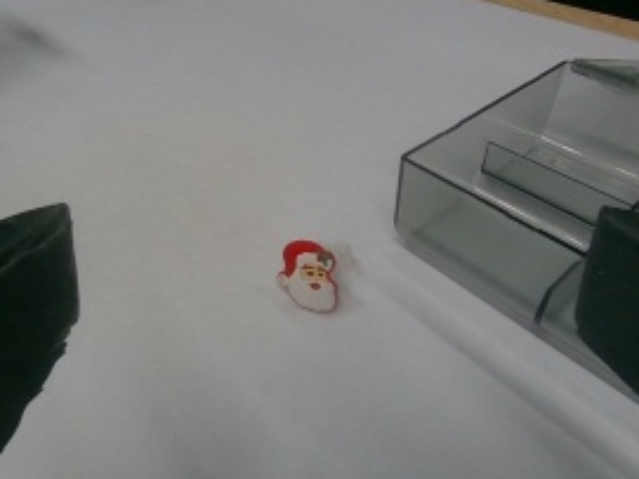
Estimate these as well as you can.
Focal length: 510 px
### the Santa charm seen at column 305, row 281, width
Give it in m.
0.020 m.

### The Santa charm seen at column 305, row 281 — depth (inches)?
7.2 in.

